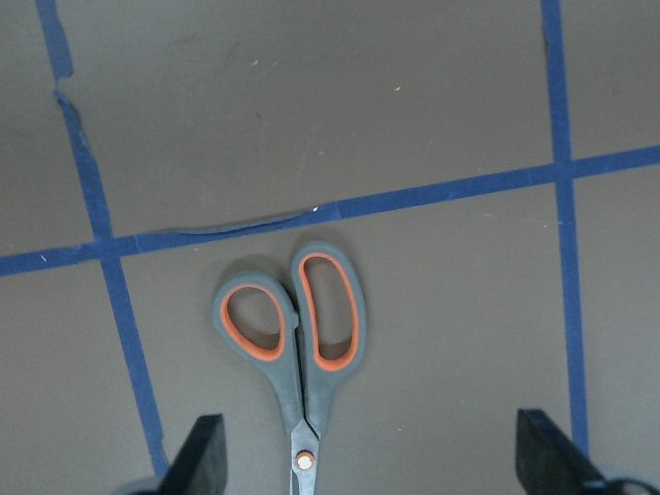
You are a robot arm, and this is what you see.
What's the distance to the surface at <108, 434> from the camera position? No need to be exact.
10 in

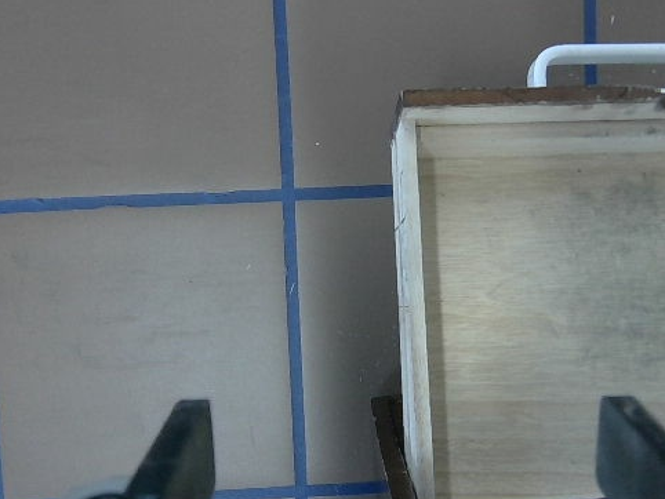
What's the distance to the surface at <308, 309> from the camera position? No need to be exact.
20 in

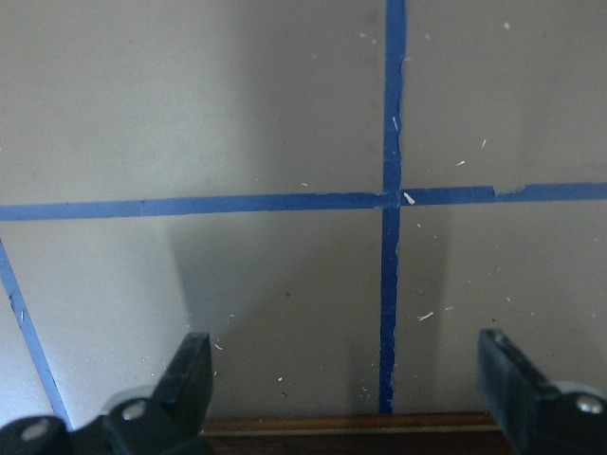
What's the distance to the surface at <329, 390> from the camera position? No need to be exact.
12 in

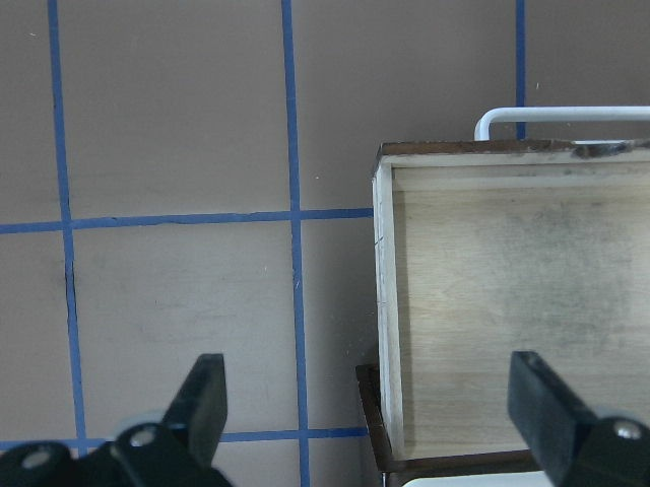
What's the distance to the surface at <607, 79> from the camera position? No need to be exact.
19 in

